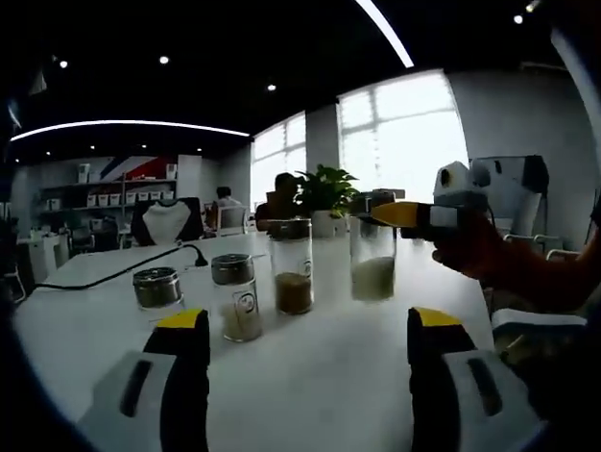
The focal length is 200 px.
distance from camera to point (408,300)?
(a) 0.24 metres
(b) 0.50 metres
(a) 0.24 metres
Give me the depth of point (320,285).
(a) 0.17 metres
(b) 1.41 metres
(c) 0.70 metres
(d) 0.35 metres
(d) 0.35 metres
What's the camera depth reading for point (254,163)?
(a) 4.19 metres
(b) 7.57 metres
(a) 4.19 metres
